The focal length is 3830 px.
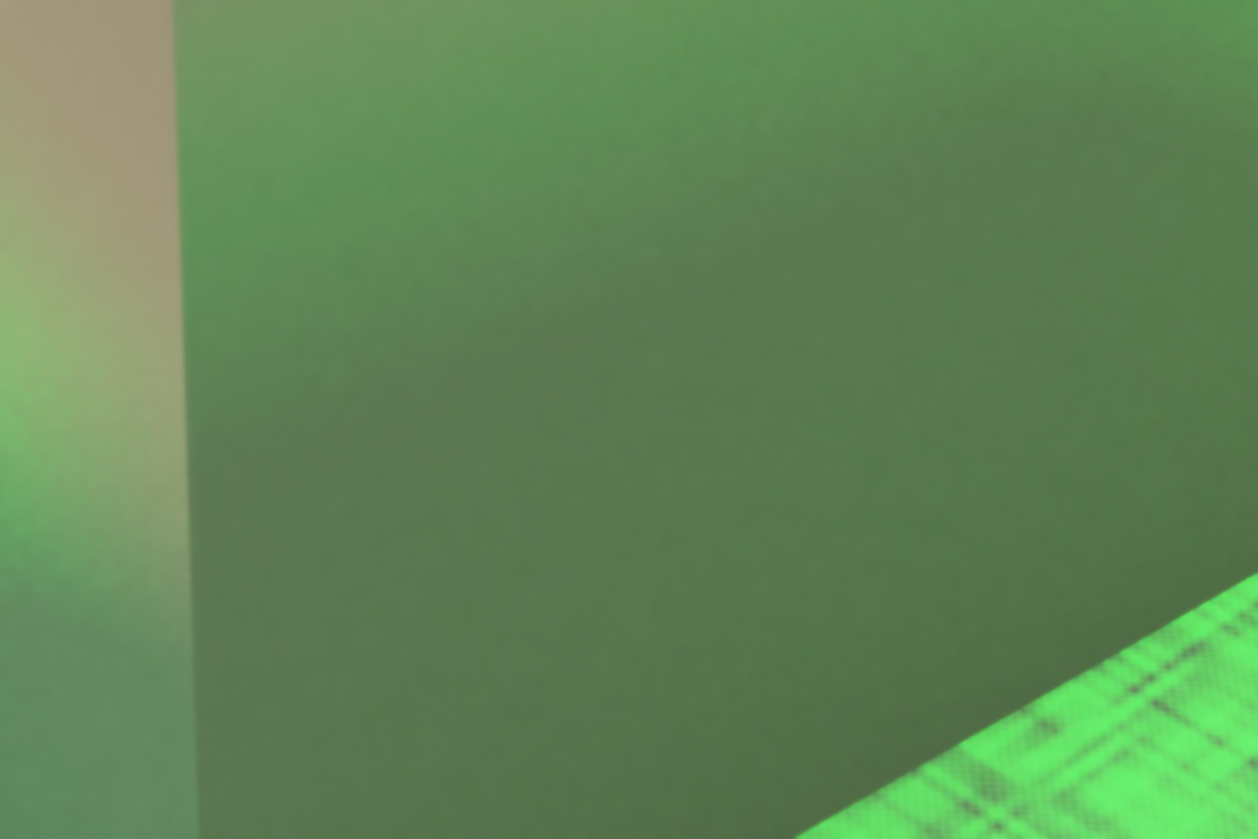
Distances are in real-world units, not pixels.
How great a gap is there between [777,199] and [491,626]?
2.13 inches

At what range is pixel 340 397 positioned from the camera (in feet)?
1.22

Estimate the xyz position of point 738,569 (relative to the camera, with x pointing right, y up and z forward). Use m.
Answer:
(0.012, -0.017, 0.430)

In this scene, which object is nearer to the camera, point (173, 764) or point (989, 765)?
point (173, 764)

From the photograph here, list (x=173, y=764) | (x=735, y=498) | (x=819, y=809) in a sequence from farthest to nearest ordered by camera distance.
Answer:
(x=819, y=809)
(x=735, y=498)
(x=173, y=764)

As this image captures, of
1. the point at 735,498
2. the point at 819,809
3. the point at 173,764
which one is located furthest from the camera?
the point at 819,809

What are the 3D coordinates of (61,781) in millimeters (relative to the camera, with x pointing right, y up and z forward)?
(-61, -39, 409)

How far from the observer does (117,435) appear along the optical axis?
0.37 m

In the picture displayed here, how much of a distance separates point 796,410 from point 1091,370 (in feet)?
0.17

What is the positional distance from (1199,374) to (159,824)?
0.501 feet

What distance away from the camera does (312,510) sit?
0.38 metres

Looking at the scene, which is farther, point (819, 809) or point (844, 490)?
point (819, 809)

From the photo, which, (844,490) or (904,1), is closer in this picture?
(904,1)

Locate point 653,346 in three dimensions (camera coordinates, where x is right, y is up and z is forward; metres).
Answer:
(0.003, 0.008, 0.400)

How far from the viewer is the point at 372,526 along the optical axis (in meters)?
0.38

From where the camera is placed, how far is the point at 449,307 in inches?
14.76

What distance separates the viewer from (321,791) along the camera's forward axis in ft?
1.31

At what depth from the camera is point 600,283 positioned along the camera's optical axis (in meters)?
0.39

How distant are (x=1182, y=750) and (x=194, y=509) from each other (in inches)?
6.51

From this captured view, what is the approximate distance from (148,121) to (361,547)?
0.195 ft

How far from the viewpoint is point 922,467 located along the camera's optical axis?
445 millimetres

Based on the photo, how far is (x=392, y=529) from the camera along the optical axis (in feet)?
1.26

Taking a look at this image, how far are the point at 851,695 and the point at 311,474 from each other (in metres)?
0.11
